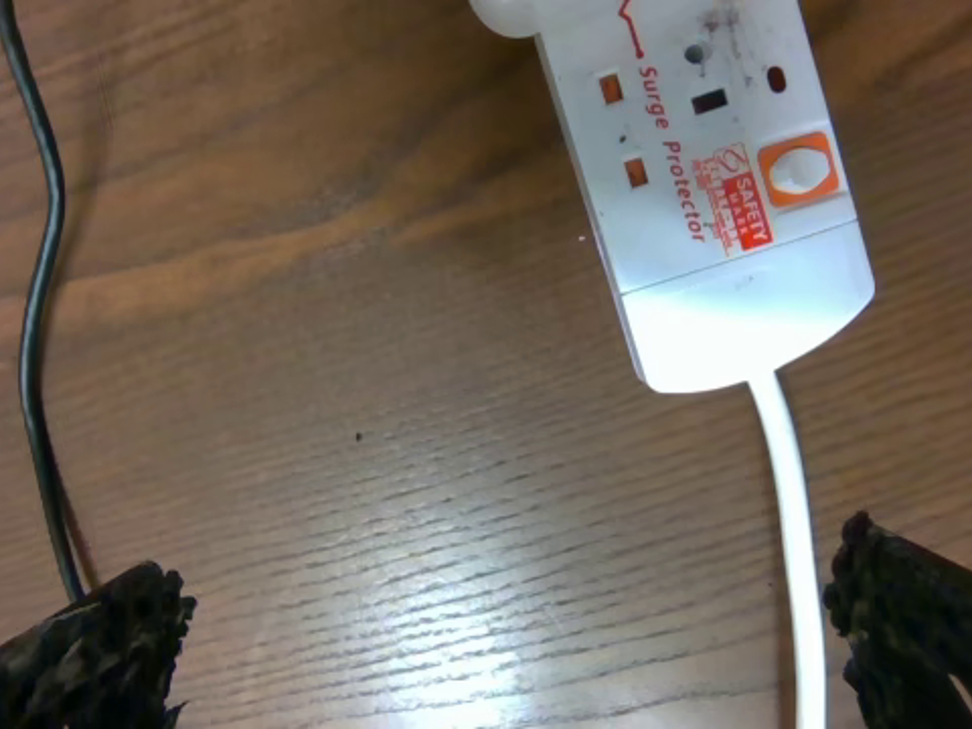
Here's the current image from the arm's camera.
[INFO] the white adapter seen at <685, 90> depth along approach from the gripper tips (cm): 10.7
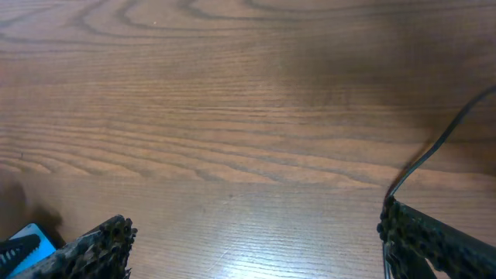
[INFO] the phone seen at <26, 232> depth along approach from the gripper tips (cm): 18.8
